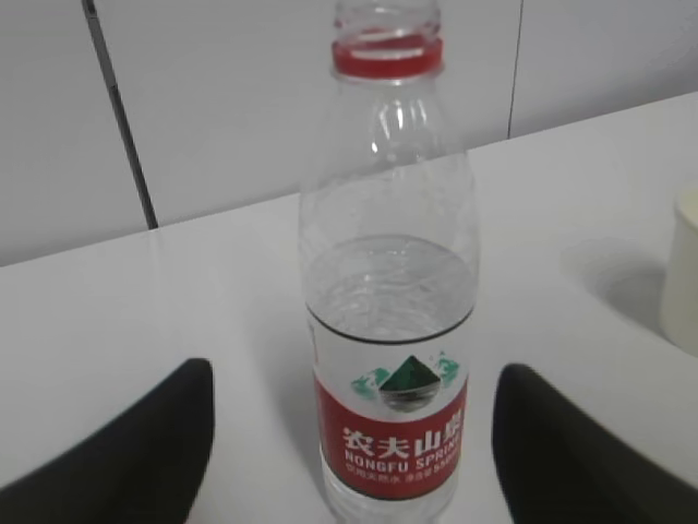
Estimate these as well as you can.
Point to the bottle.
393,329
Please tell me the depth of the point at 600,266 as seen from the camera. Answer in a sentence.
From where the picture was taken, the point at 600,266 is about 39.8cm away.
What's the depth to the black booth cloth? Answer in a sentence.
I don't see any black booth cloth in this image.
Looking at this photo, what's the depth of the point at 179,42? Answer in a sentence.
Looking through the camera, the point at 179,42 is about 42.1cm away.
